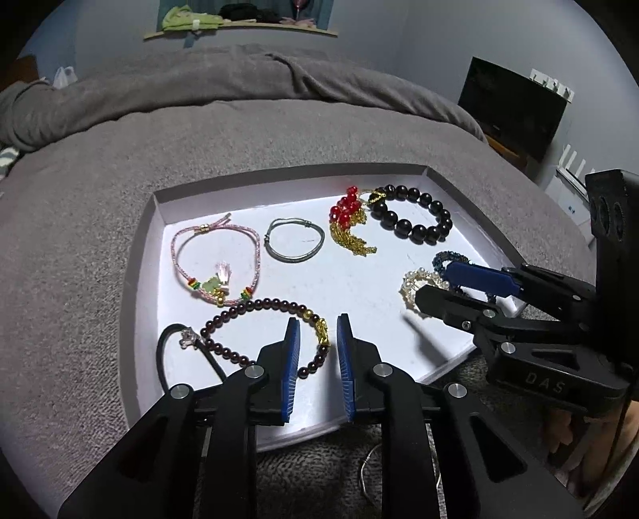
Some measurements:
depth to the surface at (320, 74): 502 mm
depth to the surface at (455, 152): 450 mm
depth to the surface at (372, 282): 175 mm
depth to the surface at (335, 225): 209 mm
depth to the surface at (385, 197): 245 mm
depth to the surface at (524, 216): 312 mm
depth of the surface at (379, 413): 62 mm
